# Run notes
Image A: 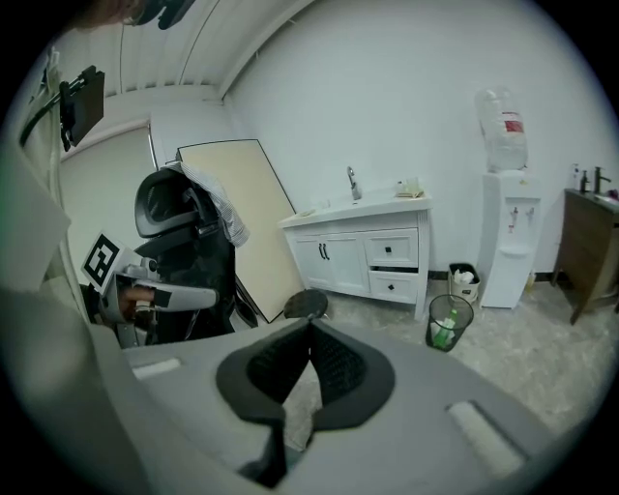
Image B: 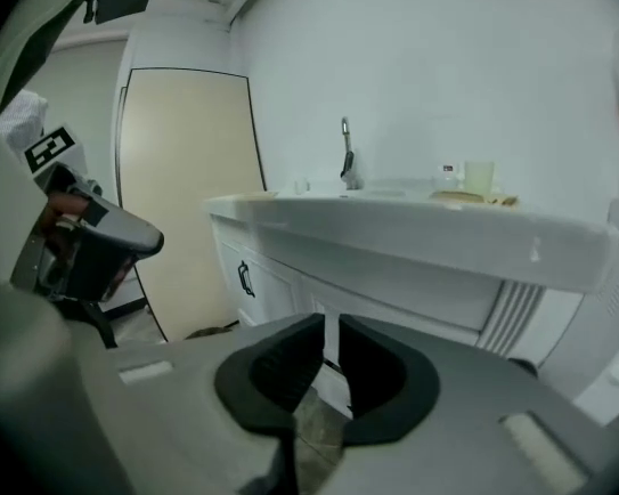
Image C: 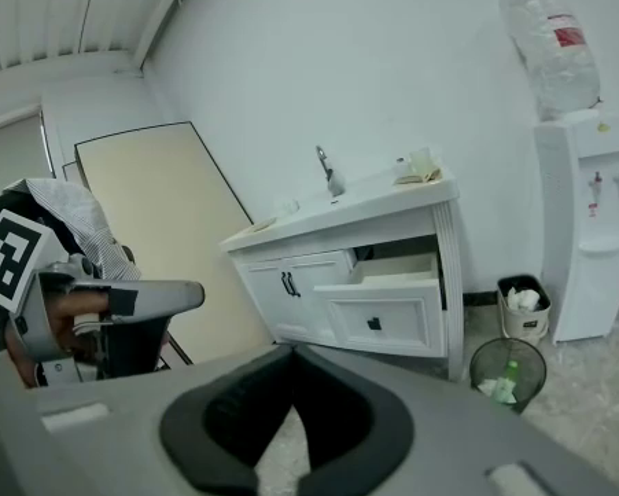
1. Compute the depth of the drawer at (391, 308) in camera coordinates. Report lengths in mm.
432 millimeters
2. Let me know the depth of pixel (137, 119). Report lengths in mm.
1319 millimeters
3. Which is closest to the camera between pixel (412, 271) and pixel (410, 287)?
Pixel (410, 287)
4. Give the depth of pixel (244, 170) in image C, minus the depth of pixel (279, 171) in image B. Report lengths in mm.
325 millimeters
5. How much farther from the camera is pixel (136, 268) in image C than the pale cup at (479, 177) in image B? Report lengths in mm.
96 millimeters
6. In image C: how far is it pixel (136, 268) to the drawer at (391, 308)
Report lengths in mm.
574 millimeters
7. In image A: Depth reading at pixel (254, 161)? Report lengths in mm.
1404 millimeters
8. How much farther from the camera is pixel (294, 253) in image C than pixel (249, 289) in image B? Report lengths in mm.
204 millimeters
